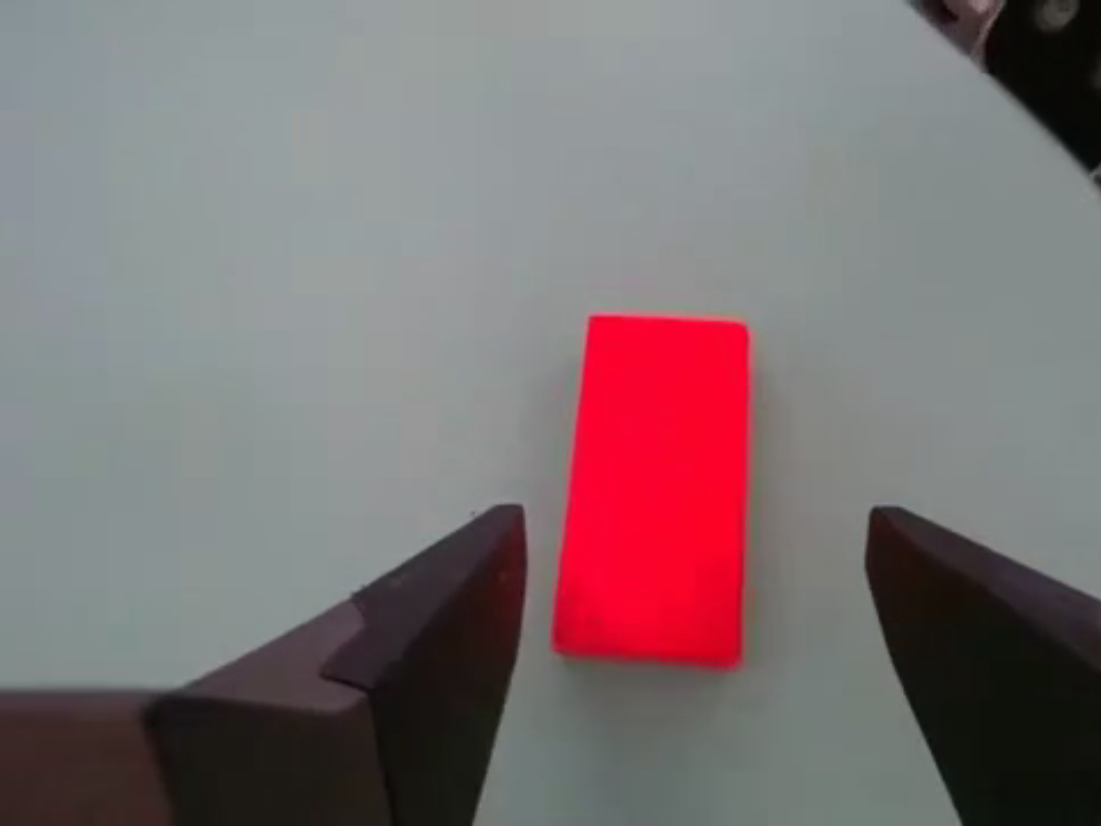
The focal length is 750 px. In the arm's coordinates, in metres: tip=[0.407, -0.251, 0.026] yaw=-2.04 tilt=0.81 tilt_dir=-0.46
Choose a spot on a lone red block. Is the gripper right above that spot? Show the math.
Lone red block: pixel (657, 487)
Going straight down, the gripper lands at: (688, 581)
Offset right in the image ≈ -0.005 m
Offset up in the image ≈ 0.017 m
Image right, in the arm's axes = (cos(yaw), sin(yaw)) = (cos(-2.04), sin(-2.04)) = (-0.452, -0.892)
Image up, in the arm's axes = (-sin(yaw), cos(yaw)) = (0.892, -0.452)
Move = offset right × image right + offset up × image up = -0.005 × (-0.452, -0.892) + 0.017 × (0.892, -0.452) = (0.017, -0.003) m
Goal = tip + move = (0.407, -0.251) + (0.017, -0.003) = (0.424, -0.254) m
Length of the move = √(0.017² + (-0.003)²) = 0.017 m
Lined up (within 0.02 m)? 0.017 < 0.02, so yes
